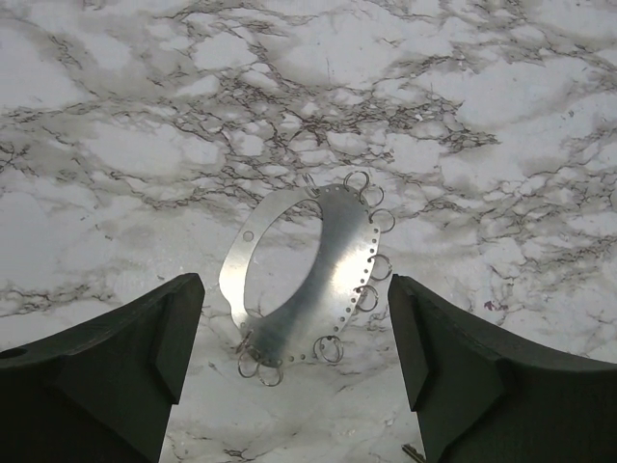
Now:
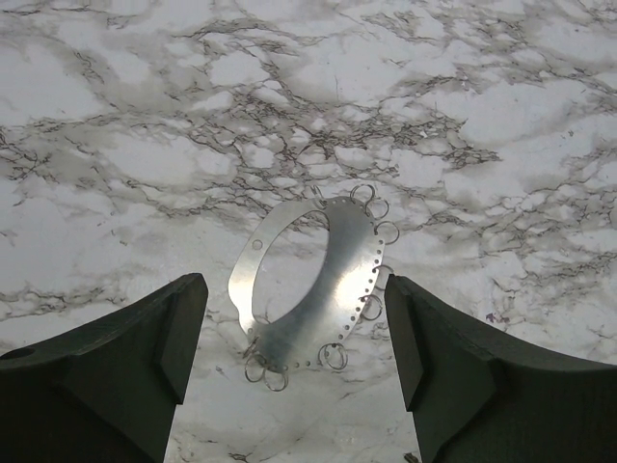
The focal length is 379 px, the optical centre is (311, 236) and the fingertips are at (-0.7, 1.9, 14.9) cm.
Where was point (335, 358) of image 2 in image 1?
[331, 351]
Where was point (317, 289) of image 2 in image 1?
[311, 281]
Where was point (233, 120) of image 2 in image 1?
[220, 105]
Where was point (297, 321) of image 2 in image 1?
[290, 314]
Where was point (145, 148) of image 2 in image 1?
[128, 137]
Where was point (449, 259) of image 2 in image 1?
[446, 247]
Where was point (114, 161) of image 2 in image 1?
[96, 152]
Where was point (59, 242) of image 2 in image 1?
[41, 238]
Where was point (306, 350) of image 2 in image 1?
[300, 344]
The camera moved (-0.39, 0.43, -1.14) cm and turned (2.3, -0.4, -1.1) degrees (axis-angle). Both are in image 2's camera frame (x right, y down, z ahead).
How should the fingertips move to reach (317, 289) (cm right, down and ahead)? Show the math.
In image 1: (311, 281)
Lens distortion: small
With the camera's turn undone = (311, 281) rotated by (-2.3, 0.4, 1.1) degrees = (313, 297)
Shift in y = 297 − 289 = 8 px, too small to triangulate
Depth by eye ≈ 33.8 cm
Right of the camera = (x − centre x) × depth ÷ focal length = (317 − 311) × 33.8 ÷ 379 = 0.5 cm
Down from the camera = (y − centre y) × depth ÷ focal length = (289 − 236) × 33.8 ÷ 379 = 4.7 cm
From the fingertips = (right, down, depth) − fingertips = (0.5, 4.7, 33.8) − (-0.7, 1.9, 14.9) = (1.2, 2.8, 18.9) cm
Is that point where the fingertips would close? no
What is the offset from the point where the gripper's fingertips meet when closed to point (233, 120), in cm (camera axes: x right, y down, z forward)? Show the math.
In image 1: (220, 105)
Lens distortion: small
With the camera's turn undone = (220, 105) rotated by (-2.3, 0.4, 1.1) degrees = (226, 120)
Shift in x = 226 − 233 = -7 px, too small to triangulate
Depth by eye ≈ 36.3 cm
Right of the camera = (x − centre x) × depth ÷ focal length = (233 − 311) × 36.3 ÷ 379 = -7.5 cm
Down from the camera = (y − centre y) × depth ÷ focal length = (120 − 236) × 36.3 ÷ 379 = -11.1 cm
From the fingertips = (right, down, depth) − fingertips = (-7.5, -11.1, 36.3) − (-0.7, 1.9, 14.9) = (-6.8, -13.0, 21.4) cm
Is that point where the fingertips would close? no
